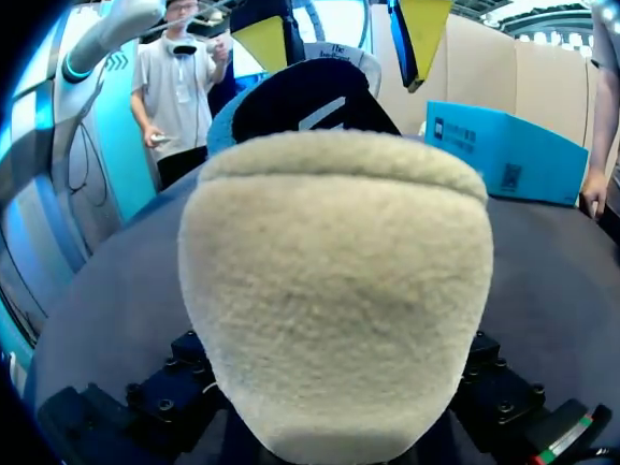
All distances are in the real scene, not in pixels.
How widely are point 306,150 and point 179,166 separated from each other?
118.6cm

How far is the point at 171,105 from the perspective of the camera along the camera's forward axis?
0.83m

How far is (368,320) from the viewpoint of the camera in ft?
0.12

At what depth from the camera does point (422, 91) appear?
1455 mm

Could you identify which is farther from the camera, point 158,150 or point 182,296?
point 158,150

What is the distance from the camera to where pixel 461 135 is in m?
0.35

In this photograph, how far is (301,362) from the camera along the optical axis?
1.59 inches

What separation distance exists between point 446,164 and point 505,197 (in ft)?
1.24

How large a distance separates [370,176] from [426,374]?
0.04 meters

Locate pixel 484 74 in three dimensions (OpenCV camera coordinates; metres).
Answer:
(1.443, -1.419, 1.154)

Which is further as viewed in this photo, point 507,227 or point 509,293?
point 507,227

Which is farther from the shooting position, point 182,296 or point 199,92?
point 199,92

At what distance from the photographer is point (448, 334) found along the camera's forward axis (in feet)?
0.12

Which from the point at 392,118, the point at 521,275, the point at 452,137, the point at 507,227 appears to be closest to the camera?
the point at 521,275

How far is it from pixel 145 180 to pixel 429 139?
2327 millimetres

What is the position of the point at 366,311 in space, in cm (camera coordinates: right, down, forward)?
(1.0, 1.4, 3.8)

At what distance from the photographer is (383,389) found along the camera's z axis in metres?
0.04

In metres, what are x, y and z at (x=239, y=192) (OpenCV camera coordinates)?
(-0.013, -0.007, 0.040)

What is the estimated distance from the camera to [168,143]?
35.08 inches

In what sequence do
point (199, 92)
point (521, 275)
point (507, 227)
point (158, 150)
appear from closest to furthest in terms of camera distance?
point (521, 275) → point (507, 227) → point (158, 150) → point (199, 92)

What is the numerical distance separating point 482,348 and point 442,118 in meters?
0.55

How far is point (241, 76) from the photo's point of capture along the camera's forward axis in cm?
144.6

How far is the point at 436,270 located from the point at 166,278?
0.23m
